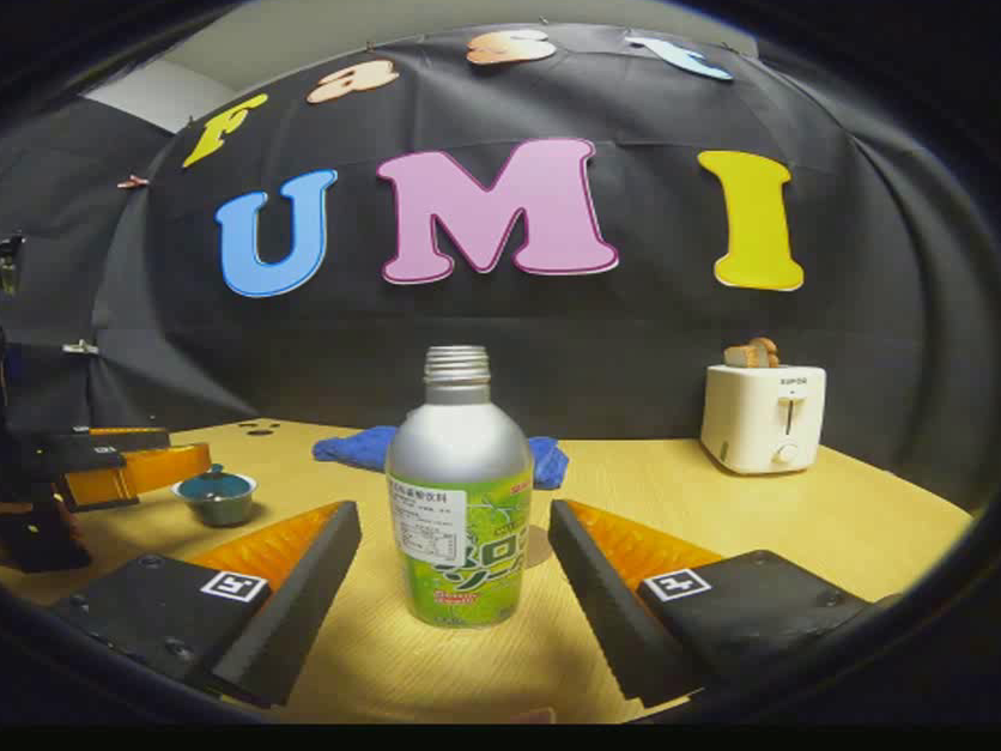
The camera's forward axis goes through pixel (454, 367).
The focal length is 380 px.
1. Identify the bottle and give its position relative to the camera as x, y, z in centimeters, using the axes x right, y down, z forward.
[0.2, 4.0, 14.8]
